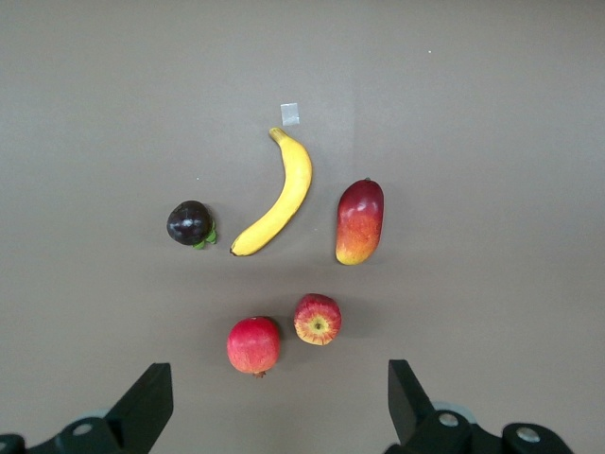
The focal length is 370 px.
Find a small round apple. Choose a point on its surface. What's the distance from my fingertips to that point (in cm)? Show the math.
Where the fingertips would meet: pixel (282, 369), depth ~ 16.4 cm
Small round apple: pixel (318, 319), depth ~ 50.1 cm
Ahead = object depth - fingertip depth = 50.1 - 16.4 = 33.7 cm
Right of the fingertips ~ 2.8 cm
Down from the fingertips ~ 5.8 cm
Total distance = sqrt(ahead**2 + right**2 + down**2) = sqrt(33.7**2 + 2.8**2 + 5.8**2) = 34.3 cm
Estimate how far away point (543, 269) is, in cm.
54.9
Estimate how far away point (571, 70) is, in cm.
51.1
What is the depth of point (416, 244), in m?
0.55
